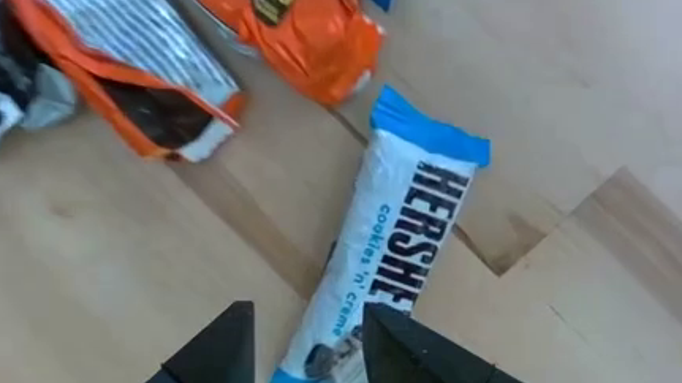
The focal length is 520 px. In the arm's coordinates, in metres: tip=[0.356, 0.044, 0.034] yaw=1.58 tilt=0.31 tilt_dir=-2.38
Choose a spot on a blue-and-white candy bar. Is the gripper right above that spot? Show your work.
Blue-and-white candy bar: pixel (388, 279)
Spot straight below the gripper: (338, 299)
Offset right in the picture ≈ 0.013 m
Offset up in the picture ≈ 0.006 m
Picture right, in the arm's axes = (cos(yaw), sin(yaw)) = (cos(1.58), sin(1.58)) = (-0.009, 1.000)
Picture up, in the arm's axes = (-sin(yaw), cos(yaw)) = (-1.000, -0.009)
Move = offset right × picture right + offset up × picture up = 0.013 × (-0.009, 1.000) + 0.006 × (-1.000, -0.009) = (-0.006, 0.013) m
Goal = tip + move = (0.356, 0.044) + (-0.006, 0.013) = (0.350, 0.057) m
Distance to move = √((-0.006)² + 0.013²) = 0.014 m
Lined up (within 0.02 m)? 0.014 < 0.02, so yes
